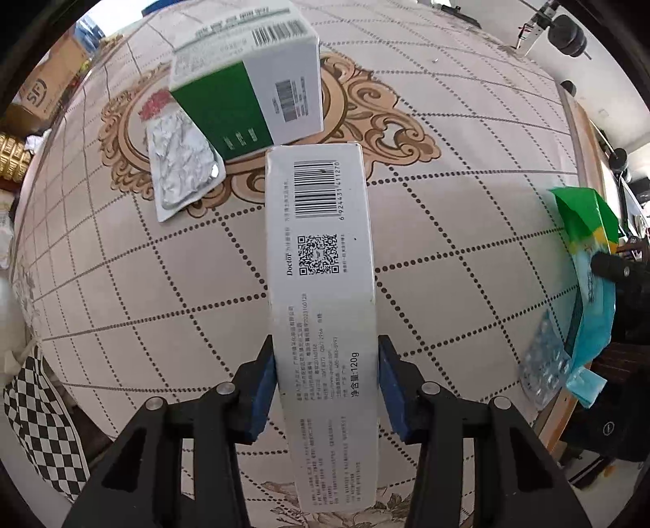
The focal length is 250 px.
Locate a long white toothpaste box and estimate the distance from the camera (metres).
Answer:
(321, 259), 0.102 metres

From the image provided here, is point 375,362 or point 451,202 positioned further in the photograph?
point 451,202

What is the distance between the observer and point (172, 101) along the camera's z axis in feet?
0.645

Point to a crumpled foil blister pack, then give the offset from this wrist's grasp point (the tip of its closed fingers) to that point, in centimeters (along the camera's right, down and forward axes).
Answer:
[180,163], offset (-13.8, -14.1, 5.9)

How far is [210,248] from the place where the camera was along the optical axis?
0.184m

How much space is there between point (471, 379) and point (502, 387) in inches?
1.64

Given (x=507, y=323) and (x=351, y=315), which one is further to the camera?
(x=507, y=323)

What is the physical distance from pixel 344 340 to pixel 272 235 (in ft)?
0.172

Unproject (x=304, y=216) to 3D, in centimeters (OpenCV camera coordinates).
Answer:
(-0.9, -2.5, 10.3)

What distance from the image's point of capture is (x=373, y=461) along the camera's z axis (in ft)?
0.324

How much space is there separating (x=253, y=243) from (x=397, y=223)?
11.1 centimetres

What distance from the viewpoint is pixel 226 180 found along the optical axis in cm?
18.8

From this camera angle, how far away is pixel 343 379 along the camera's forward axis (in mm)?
99

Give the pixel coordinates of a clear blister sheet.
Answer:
(544,370)

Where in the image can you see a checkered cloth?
(44, 414)

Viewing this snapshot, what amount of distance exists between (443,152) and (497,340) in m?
0.172

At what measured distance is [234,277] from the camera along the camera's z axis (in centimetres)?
18.2

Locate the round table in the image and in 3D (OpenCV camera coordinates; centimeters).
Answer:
(467,228), at (11.6, -3.9, 18.1)

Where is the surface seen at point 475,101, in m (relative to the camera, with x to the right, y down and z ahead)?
(0.165, -0.193, 0.189)

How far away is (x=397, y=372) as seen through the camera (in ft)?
0.275

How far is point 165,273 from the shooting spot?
183mm

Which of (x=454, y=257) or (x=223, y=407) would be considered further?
(x=454, y=257)
